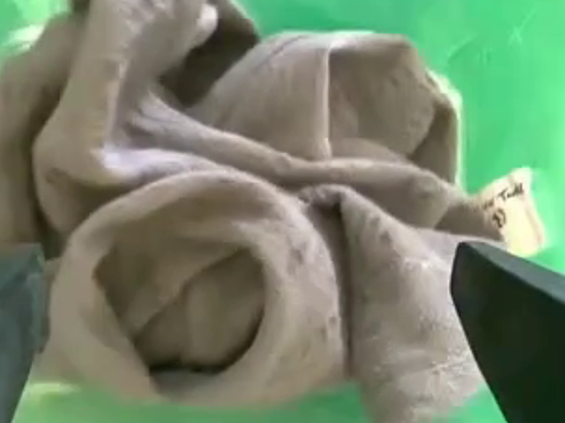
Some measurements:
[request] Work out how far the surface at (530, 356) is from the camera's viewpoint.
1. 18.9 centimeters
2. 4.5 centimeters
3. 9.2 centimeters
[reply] 3
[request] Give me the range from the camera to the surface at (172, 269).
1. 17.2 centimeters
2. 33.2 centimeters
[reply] 1
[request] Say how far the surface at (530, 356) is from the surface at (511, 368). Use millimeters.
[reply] 5 millimeters
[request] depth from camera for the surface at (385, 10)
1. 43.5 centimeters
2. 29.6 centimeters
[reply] 2
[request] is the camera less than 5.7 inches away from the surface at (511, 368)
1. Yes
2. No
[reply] 1
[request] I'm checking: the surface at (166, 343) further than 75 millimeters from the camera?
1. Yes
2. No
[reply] 1
